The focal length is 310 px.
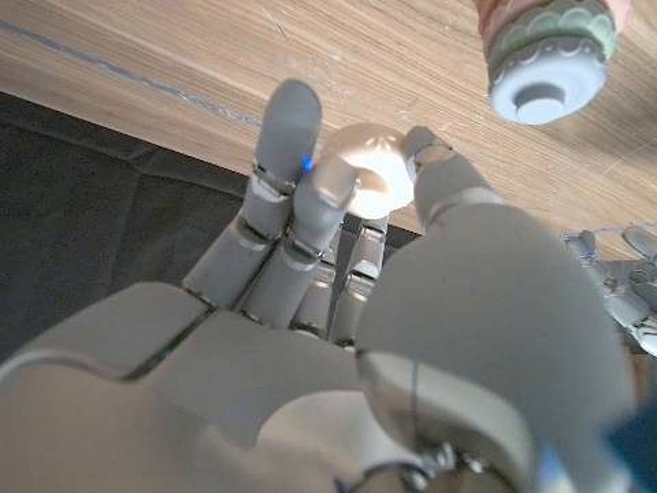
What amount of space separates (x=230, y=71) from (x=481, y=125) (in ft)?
1.015

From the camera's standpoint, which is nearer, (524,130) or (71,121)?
(524,130)

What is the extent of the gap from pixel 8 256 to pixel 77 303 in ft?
0.452

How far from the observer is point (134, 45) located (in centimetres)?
37.2

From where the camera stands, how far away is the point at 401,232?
0.849 metres

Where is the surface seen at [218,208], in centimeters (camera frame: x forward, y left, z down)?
(68.7, 24.4, -7.6)

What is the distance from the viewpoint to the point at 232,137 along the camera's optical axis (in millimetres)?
551

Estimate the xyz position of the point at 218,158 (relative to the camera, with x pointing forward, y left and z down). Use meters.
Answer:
(0.653, 0.231, -0.171)

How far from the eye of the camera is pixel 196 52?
0.360m

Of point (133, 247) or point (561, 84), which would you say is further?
point (133, 247)

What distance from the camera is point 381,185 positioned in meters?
0.130

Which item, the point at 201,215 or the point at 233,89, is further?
the point at 201,215

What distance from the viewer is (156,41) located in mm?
357

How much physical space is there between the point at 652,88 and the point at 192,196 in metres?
0.709

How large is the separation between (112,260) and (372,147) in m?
0.668

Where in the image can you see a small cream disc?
(362,162)

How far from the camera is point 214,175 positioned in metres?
0.692

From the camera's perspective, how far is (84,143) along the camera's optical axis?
623 mm
